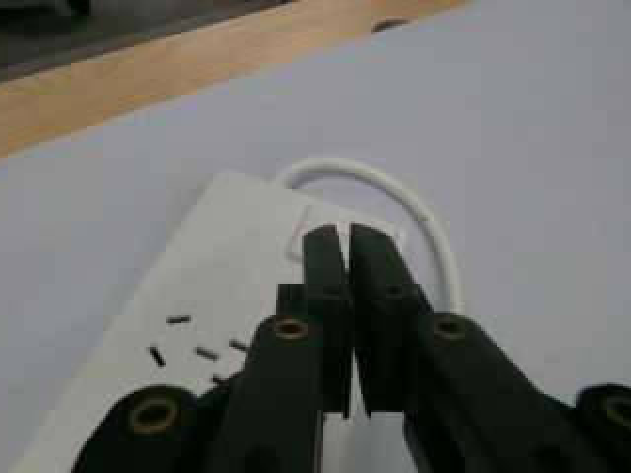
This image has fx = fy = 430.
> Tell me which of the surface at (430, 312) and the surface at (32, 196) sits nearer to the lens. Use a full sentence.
Of the surface at (430, 312) and the surface at (32, 196), nearest the camera position is the surface at (430, 312).
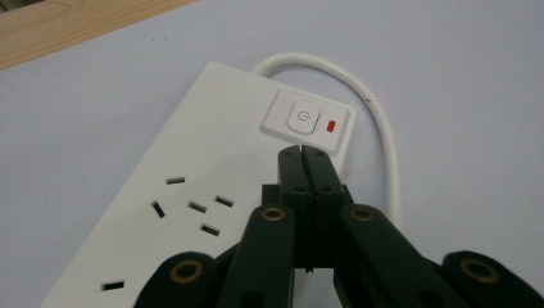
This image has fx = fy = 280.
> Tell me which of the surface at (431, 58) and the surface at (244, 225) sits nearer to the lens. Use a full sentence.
Of the surface at (431, 58) and the surface at (244, 225), nearest the camera position is the surface at (244, 225).
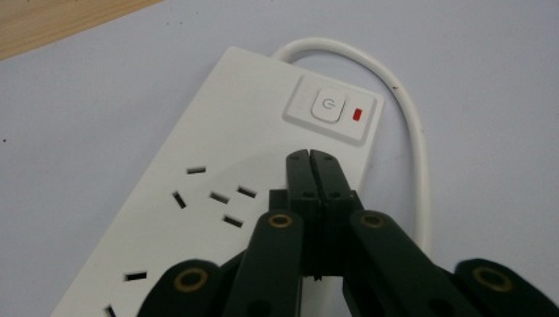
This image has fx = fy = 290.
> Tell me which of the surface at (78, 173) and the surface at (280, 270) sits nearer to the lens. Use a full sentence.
Of the surface at (78, 173) and the surface at (280, 270), nearest the camera position is the surface at (280, 270).
